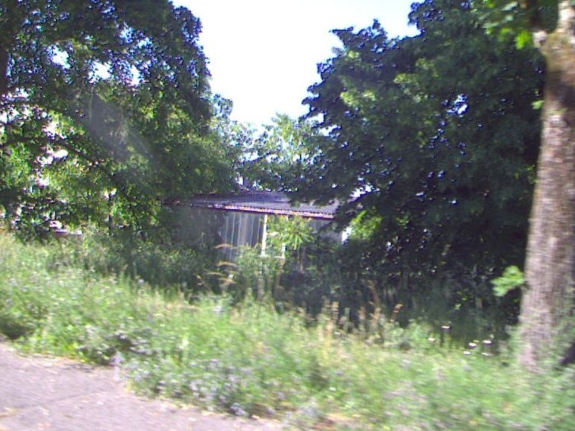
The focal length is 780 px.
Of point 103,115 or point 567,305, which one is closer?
point 567,305

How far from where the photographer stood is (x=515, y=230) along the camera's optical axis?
43.3ft

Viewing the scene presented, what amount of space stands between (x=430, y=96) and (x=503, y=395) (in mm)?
8422

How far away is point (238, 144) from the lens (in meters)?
47.5

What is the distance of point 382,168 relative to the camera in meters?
11.9

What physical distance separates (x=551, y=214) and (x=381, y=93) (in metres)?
9.29

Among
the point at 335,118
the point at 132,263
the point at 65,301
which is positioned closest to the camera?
the point at 65,301

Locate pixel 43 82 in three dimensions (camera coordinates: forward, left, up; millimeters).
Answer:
(17696, 5504, 2889)

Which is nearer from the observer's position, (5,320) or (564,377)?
(564,377)

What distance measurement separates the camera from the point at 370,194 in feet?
45.3

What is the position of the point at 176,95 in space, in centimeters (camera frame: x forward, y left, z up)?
(1952, 277, 288)

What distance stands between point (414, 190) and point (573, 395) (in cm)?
938

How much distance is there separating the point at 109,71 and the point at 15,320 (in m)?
12.9

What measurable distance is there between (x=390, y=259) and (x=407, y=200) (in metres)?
1.44

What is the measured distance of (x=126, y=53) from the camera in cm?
1524

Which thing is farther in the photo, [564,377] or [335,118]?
[335,118]

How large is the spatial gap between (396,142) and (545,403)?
6.98 m

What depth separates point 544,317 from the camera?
227 inches

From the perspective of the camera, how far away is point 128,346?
6.61 metres

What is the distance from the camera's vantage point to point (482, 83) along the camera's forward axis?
12669 mm

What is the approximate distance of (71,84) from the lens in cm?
1658

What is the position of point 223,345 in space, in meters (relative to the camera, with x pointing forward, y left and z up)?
(6.24, 0.52, -1.00)

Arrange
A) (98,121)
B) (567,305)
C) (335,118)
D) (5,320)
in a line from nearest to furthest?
(567,305)
(5,320)
(335,118)
(98,121)
